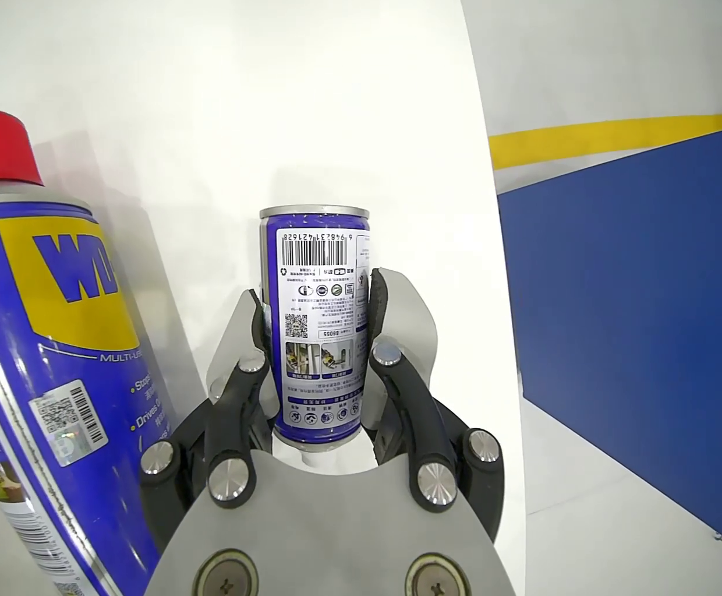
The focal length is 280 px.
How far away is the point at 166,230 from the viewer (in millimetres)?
126

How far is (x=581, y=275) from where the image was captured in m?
0.605

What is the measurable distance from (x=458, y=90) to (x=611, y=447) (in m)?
0.816

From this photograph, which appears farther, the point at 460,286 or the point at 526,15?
the point at 526,15

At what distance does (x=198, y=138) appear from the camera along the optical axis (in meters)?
0.121

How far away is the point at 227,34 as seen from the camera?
0.117 metres

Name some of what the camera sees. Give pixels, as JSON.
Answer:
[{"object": "small can", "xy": [314, 253]}]

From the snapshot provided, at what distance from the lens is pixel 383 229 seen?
0.141 meters

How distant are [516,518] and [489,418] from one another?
0.290 ft

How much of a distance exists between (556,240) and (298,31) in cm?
70.5

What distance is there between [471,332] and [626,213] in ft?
1.726

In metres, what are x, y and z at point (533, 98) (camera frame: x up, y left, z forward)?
(0.610, -0.526, 0.844)

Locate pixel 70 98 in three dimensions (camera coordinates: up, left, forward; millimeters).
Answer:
(93, 135, 110)

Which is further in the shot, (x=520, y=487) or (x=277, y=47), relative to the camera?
(x=520, y=487)

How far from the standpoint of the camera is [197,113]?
0.122 metres

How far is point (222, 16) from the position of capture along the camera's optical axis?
11.6 cm

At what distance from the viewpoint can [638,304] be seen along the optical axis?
0.493 m
